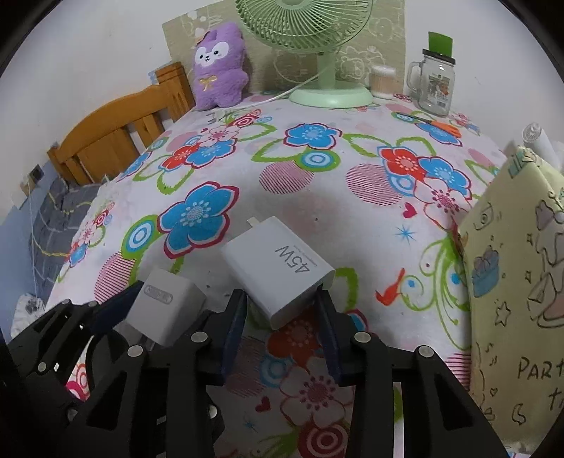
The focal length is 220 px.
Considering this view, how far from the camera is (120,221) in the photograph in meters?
0.210

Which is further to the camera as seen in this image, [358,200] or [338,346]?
[358,200]

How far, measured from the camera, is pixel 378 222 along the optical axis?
15.9 cm

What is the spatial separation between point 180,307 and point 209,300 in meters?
0.027

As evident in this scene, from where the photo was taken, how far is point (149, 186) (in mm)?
243

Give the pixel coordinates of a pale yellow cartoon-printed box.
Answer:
(518, 282)

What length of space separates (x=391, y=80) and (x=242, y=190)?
1.371ft

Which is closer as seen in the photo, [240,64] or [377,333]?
[377,333]

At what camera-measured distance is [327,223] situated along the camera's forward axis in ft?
0.542

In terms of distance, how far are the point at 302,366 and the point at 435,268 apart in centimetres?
11.4

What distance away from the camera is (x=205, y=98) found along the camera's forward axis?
38.5 cm

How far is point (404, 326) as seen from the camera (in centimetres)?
11.0

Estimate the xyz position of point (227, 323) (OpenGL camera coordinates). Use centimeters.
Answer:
(-2.3, -3.5, -8.6)

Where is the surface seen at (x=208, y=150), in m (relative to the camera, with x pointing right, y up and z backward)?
(-0.101, 0.127, -0.273)

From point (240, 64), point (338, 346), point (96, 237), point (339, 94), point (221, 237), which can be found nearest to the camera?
point (338, 346)

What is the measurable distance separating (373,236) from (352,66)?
1.555 feet

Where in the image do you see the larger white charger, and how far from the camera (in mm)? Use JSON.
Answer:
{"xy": [278, 267], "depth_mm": 115}

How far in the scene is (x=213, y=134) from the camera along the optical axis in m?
0.306

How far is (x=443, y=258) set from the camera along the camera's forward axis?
0.428ft
